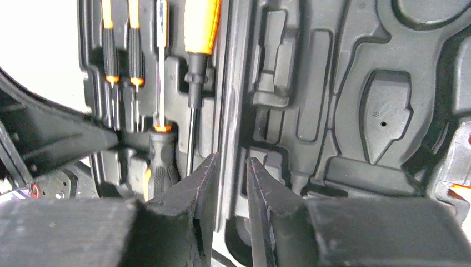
Q: If someone blew on the tool kit near column 309, row 90 from the side facing away from the middle of the photo, which way would it drift in the image, left or right?
A: left
Q: Suppose someone rolled the tool kit near column 309, row 90 directly at the screwdriver near column 201, row 29. Would it head toward the right or left of the photo?
A: left
